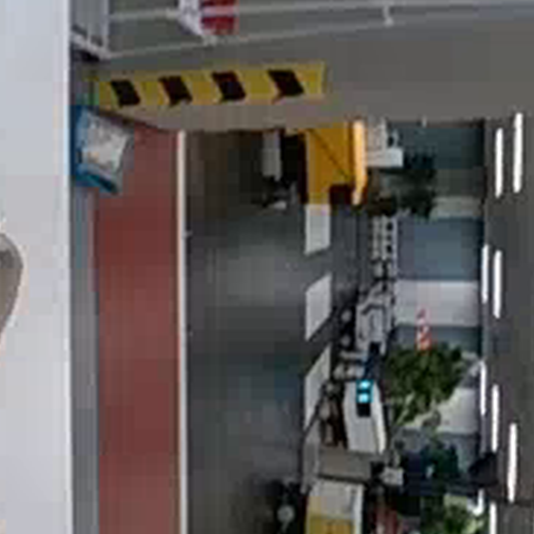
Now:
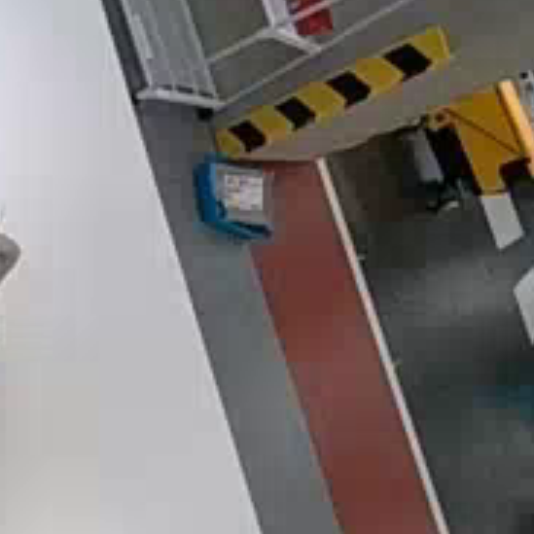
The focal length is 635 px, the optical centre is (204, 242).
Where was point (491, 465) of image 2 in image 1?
[239, 436]
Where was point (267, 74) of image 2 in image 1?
[159, 43]
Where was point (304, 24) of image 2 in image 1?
[209, 22]
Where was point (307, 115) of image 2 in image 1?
[184, 95]
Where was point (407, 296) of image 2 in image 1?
[216, 277]
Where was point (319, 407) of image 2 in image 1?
[112, 357]
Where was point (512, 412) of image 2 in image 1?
[269, 393]
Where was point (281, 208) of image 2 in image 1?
[133, 170]
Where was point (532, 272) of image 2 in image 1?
[326, 278]
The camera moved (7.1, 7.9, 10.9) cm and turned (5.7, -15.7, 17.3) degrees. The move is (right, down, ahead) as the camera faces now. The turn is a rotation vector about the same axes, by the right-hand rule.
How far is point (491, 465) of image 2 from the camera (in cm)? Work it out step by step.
In image 1: (239, 436)
Lens distortion: small
Corrected for the turn = (239, 436) rotated by (-5.7, 15.7, -17.3) degrees = (497, 474)
Disparity in y = 474 - 465 = 9 px, too small to triangulate
Estimated depth ~ 366.6 cm
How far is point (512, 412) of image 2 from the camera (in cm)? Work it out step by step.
In image 1: (269, 393)
Lens distortion: small
Corrected for the turn = (269, 393) rotated by (-5.7, 15.7, -17.3) degrees = (515, 419)
Disparity in y = 419 - 412 = 7 px, too small to triangulate
Estimated depth ~ 438.9 cm
